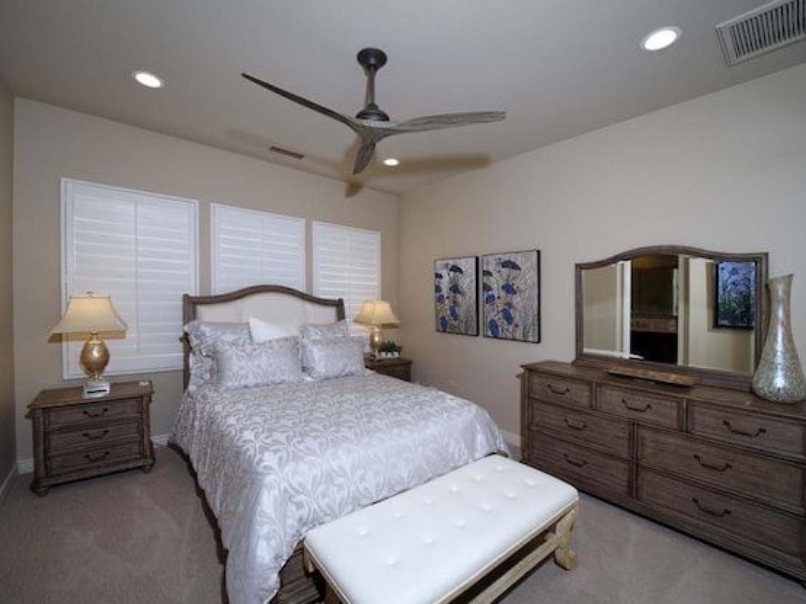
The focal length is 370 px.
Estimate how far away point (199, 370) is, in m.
3.137
